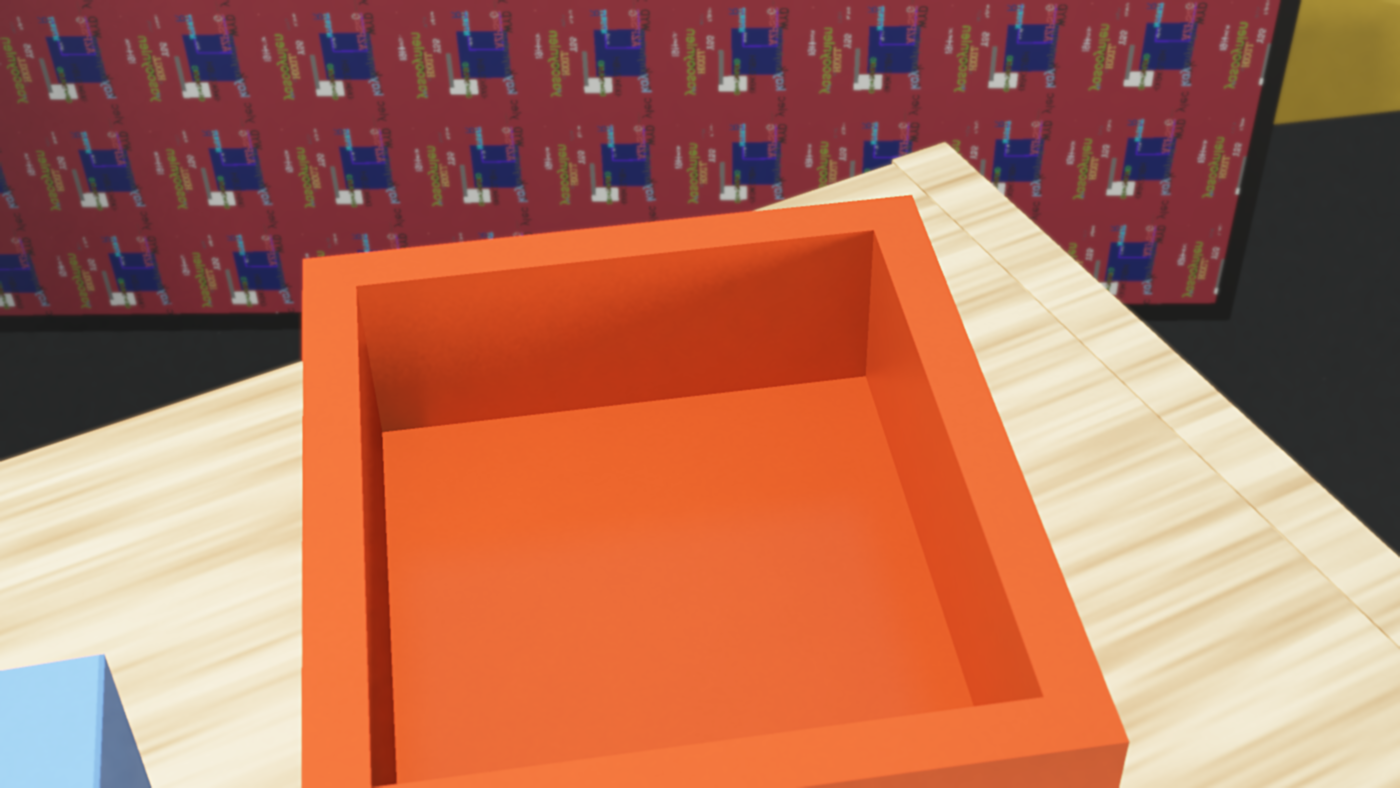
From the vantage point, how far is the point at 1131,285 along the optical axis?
86.8 cm

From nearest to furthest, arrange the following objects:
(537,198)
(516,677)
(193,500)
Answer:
(516,677)
(193,500)
(537,198)

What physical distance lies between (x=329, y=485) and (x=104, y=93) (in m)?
0.632

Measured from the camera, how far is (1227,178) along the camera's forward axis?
2.713 ft

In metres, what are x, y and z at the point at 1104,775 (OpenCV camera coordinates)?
(0.041, 0.039, 0.194)

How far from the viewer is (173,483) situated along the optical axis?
0.262 m

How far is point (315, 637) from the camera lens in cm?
20.3

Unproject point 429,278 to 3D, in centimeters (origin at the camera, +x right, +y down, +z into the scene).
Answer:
(-3.5, -1.5, 24.8)

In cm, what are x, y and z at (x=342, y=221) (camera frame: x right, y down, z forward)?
(-16.0, -7.7, 84.5)

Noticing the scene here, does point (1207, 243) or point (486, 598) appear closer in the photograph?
point (486, 598)

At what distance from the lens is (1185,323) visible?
3.524 feet

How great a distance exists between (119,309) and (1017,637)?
0.746 m

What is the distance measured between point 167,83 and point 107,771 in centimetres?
65.6

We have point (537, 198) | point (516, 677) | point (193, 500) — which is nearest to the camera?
point (516, 677)

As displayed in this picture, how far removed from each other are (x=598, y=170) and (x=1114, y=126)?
22.3 centimetres

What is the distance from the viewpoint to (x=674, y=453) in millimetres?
260

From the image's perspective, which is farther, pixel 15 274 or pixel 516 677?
pixel 15 274

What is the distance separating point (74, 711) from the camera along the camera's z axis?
0.186 metres

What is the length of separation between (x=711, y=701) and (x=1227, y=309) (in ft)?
2.289

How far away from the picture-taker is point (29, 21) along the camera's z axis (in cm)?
77.7

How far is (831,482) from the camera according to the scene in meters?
0.256

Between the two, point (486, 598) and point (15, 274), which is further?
point (15, 274)

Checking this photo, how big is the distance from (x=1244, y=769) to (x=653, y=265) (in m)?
0.098
